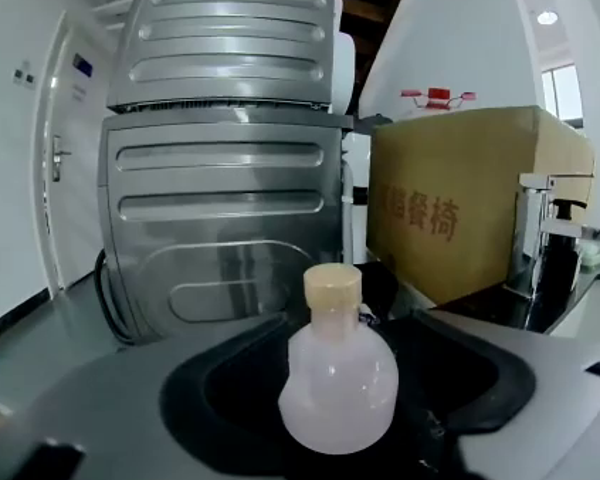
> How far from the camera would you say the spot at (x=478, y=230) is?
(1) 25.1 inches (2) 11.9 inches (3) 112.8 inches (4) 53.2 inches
(2) 11.9 inches
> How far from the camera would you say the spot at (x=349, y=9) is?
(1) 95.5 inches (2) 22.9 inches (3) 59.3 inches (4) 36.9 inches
(4) 36.9 inches
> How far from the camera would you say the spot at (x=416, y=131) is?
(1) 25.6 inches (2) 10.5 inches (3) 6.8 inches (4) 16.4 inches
(4) 16.4 inches
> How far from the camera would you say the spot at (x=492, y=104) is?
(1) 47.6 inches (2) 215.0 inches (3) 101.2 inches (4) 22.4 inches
(4) 22.4 inches
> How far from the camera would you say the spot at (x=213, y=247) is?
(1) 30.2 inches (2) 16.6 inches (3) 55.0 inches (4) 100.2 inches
(2) 16.6 inches
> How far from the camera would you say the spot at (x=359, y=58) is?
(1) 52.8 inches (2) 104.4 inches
(1) 52.8 inches
